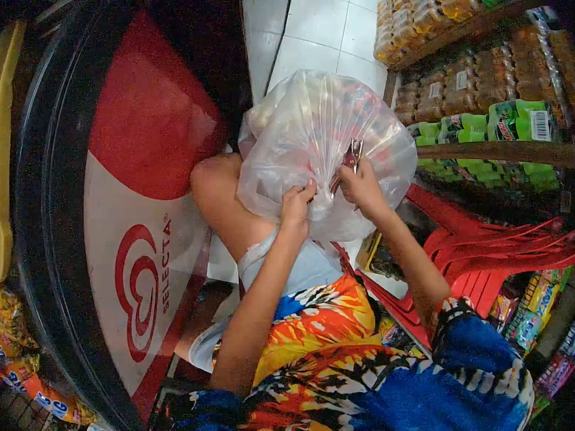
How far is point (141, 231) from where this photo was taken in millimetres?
248

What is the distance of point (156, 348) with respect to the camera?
1.051 feet

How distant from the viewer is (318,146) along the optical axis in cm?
41.1

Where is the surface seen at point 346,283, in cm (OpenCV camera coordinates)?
(10.8, 12.5, 38.3)

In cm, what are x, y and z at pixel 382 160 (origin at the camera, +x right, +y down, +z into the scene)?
(19.7, -11.6, 42.1)

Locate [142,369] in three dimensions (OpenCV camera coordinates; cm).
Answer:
(-24.3, 25.8, 24.2)

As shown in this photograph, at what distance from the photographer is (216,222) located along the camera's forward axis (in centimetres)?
41.3

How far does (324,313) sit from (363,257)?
691mm

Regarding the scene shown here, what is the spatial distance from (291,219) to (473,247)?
22.88 inches

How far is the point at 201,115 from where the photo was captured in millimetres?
441

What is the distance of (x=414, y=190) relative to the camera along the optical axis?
813 mm

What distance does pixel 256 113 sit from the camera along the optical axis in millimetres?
486

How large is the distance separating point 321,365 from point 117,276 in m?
0.26

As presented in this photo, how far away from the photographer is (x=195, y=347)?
45.4 cm

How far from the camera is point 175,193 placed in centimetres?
43.6
